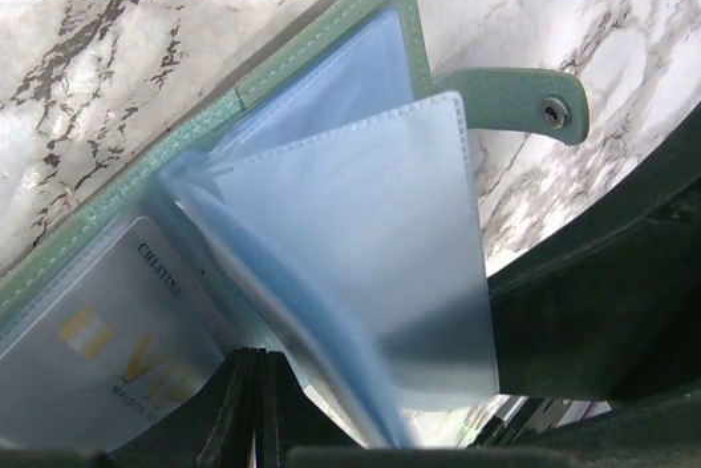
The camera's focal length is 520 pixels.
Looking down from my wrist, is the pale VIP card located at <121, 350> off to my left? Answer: Yes
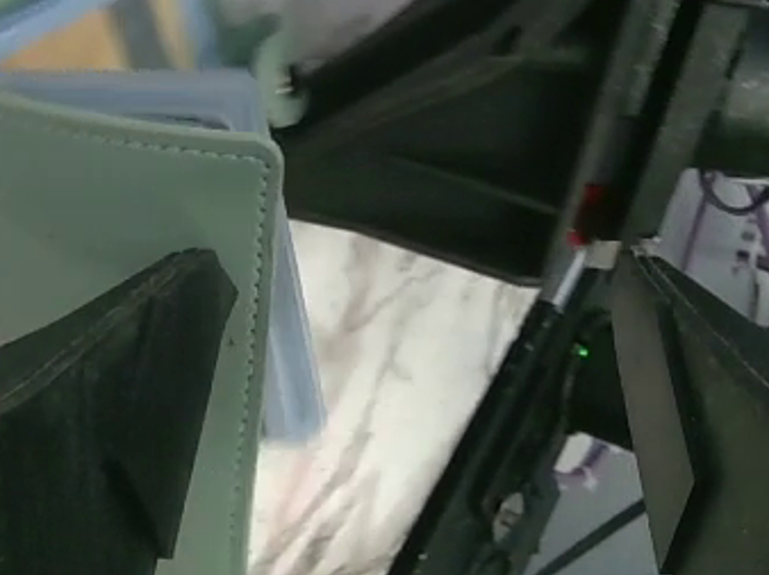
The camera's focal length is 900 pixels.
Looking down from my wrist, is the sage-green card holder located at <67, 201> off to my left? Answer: Yes
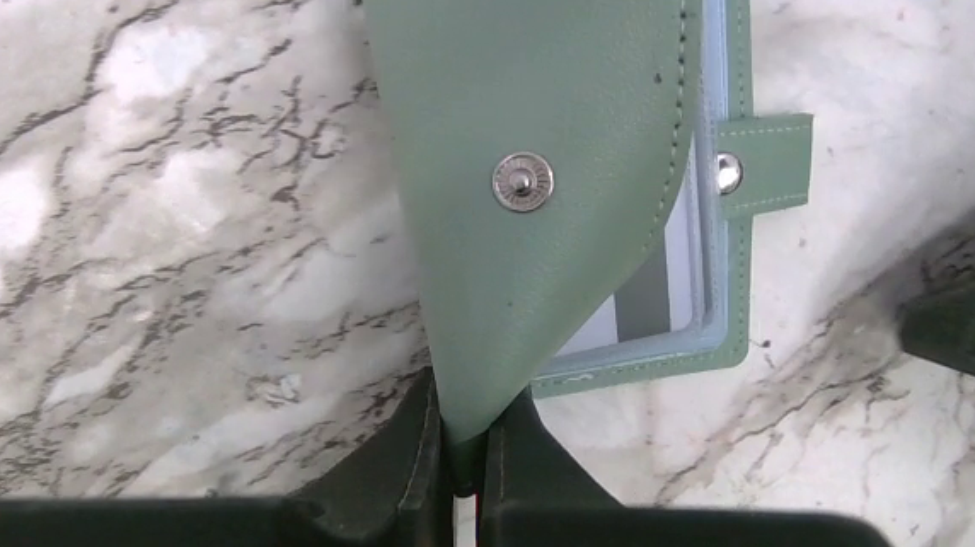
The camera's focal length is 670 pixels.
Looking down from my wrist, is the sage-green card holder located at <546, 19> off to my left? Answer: No
